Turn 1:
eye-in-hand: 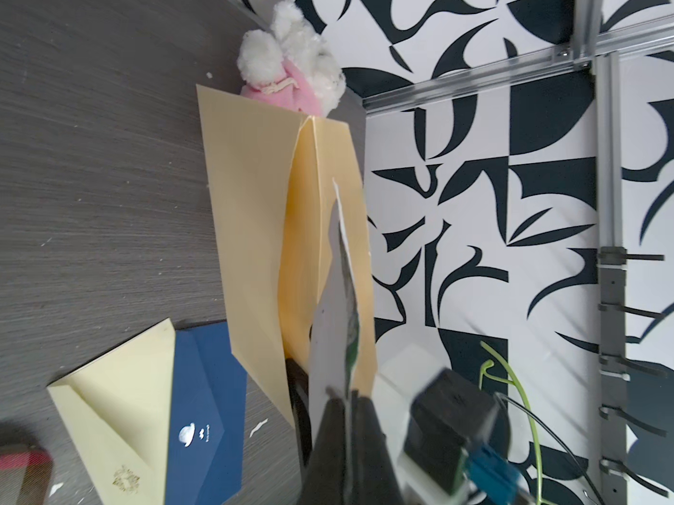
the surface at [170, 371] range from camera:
14.5 in
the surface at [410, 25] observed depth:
20.0 in
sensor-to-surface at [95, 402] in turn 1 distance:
12.4 in
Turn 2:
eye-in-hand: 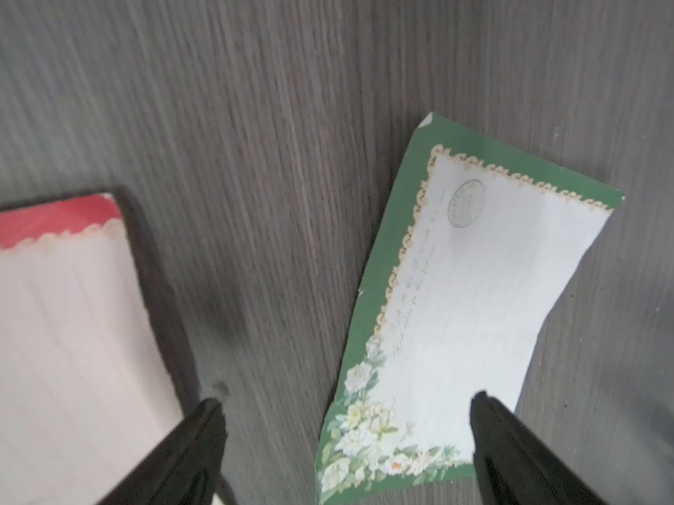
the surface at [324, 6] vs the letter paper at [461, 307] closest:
the surface at [324, 6]
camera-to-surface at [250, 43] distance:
3.2 in
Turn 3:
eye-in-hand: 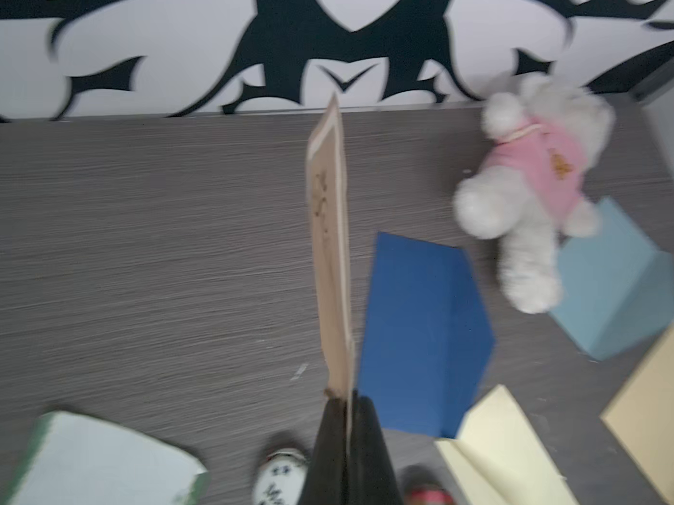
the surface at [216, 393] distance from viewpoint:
14.4 in
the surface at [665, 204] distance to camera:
20.8 in
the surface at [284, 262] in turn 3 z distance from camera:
16.2 in
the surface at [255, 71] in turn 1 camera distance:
13.1 in
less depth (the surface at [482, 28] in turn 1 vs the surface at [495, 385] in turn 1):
the surface at [482, 28] in turn 1
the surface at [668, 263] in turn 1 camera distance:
19.2 in
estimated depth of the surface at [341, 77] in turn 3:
17.5 in
